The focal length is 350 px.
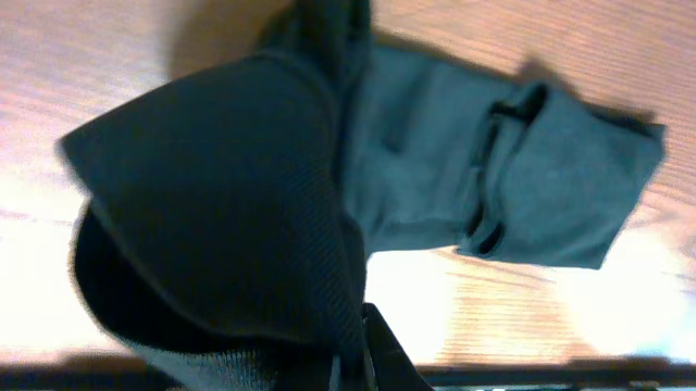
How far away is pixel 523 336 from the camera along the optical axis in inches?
14.87

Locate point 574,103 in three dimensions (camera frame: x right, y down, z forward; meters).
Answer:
(0.167, -0.069, 0.261)

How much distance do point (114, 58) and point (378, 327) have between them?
228 millimetres

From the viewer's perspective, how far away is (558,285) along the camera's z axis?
0.36 metres

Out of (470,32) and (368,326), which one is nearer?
(368,326)

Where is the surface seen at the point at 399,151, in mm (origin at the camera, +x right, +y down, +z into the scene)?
(35, -32, 255)

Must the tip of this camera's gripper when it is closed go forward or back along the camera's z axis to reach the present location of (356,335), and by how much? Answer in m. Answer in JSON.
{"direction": "back", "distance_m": 0.022}

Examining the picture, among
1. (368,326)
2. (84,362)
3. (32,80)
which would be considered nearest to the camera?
(368,326)

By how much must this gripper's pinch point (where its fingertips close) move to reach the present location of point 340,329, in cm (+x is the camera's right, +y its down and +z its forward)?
(-0.1, -0.6, -2.2)

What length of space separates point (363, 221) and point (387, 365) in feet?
0.68

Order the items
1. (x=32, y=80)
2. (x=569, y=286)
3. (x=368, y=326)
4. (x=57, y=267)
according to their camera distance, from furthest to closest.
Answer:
(x=569, y=286), (x=57, y=267), (x=32, y=80), (x=368, y=326)

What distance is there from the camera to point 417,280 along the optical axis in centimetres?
32.0

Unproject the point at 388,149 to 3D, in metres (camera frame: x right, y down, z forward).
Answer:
(0.027, -0.034, 0.253)

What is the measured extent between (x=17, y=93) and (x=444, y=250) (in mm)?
318

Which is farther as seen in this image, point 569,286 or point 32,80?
point 569,286

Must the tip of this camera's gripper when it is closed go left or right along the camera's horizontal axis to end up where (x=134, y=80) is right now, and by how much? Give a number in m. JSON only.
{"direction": "left", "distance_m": 0.133}

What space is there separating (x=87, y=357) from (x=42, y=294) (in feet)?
0.21

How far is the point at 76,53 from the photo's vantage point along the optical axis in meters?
0.21

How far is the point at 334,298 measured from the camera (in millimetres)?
78

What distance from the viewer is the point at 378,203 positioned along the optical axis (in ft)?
0.87

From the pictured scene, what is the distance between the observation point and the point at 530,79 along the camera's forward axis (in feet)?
0.88

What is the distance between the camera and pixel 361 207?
0.867 ft

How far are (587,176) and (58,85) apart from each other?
37.2cm

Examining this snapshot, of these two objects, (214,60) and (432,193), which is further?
(432,193)

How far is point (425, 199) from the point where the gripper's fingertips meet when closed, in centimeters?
18.9

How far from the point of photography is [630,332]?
41.3 cm

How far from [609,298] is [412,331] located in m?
0.23
